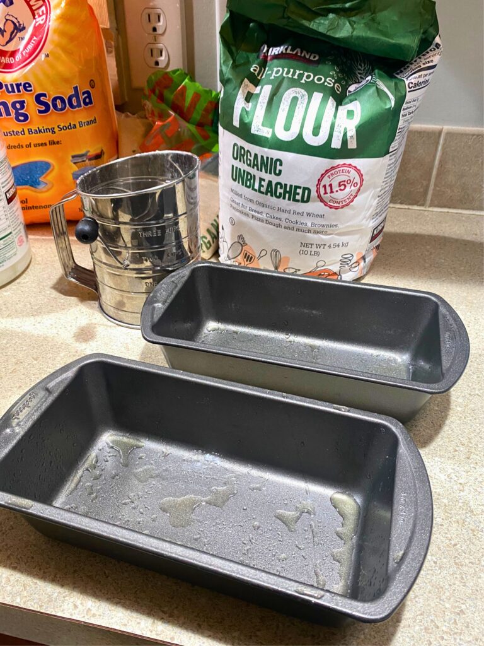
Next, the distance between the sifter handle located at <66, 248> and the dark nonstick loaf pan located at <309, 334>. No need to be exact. approximately 213 millimeters
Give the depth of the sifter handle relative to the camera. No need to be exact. approximately 618 millimeters
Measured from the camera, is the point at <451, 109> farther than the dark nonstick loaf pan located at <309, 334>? yes
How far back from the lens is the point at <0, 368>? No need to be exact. approximately 569 millimeters
